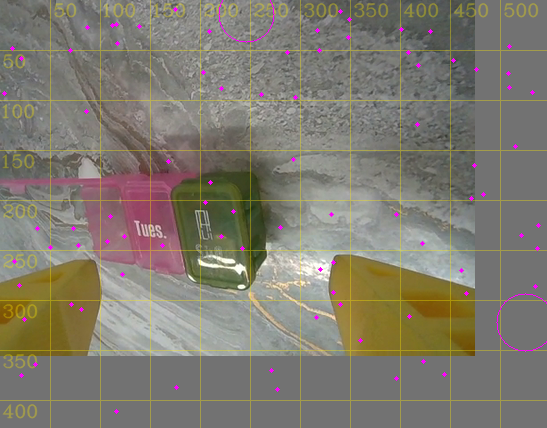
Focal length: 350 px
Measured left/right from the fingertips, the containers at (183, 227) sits 1.1 centimetres left.
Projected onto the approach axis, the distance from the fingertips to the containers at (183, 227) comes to 3.8 centimetres.
